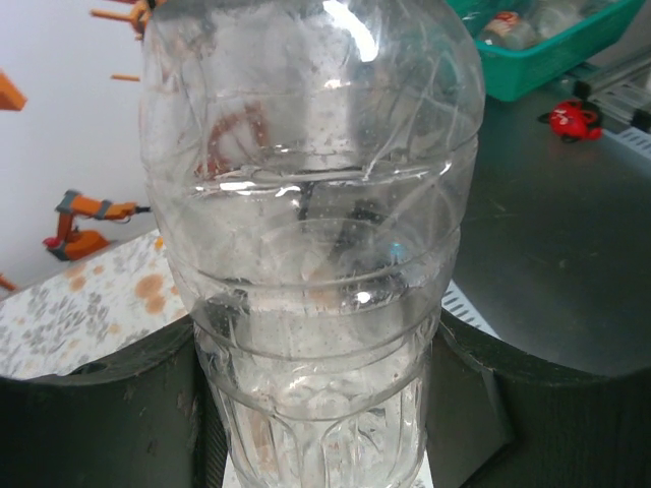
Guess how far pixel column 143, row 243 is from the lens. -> Its depth is about 67.8 centimetres.
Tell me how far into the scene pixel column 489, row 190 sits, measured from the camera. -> 57.6 centimetres from the camera.
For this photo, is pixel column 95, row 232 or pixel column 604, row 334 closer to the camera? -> That would be pixel column 604, row 334.
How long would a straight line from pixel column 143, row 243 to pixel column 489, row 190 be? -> About 56.2 centimetres, straight-line.
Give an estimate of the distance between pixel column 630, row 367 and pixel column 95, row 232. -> My estimate is 81.8 centimetres.
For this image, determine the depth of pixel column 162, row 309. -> The depth is 57.8 centimetres.
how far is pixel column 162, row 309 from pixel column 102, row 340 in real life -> Roughly 9.5 centimetres in a straight line.
